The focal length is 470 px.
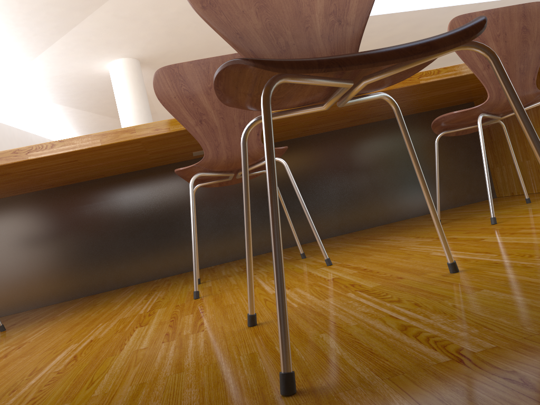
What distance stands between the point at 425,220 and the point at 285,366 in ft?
6.17

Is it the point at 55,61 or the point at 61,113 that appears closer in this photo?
the point at 55,61

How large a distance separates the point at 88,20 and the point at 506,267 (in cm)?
545

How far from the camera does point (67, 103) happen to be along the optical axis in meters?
7.44

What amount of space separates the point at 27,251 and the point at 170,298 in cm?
115

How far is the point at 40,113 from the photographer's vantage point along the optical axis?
25.2 feet

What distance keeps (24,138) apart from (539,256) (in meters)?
7.37

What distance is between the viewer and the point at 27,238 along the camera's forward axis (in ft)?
7.44

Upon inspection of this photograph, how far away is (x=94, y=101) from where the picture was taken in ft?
25.1

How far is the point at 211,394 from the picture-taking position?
0.55 meters

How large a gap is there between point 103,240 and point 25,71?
15.5ft

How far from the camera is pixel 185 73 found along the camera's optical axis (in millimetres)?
1393

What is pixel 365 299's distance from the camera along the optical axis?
2.82ft

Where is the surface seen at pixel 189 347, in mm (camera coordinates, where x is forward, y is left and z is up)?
(803, 139, -249)

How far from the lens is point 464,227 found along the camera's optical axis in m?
1.60

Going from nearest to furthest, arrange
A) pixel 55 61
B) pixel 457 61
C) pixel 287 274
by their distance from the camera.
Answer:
pixel 287 274
pixel 55 61
pixel 457 61

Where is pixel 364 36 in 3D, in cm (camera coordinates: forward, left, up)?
(738, -149, 262)

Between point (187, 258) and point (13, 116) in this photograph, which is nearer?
point (187, 258)

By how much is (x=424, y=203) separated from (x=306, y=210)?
53.1 inches

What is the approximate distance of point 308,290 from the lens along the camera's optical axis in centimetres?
108

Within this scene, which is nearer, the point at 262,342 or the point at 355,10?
the point at 262,342

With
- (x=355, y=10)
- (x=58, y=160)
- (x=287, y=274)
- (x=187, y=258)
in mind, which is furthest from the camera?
(x=187, y=258)

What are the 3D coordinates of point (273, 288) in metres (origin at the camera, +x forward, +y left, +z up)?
(1.24, -0.01, -0.23)
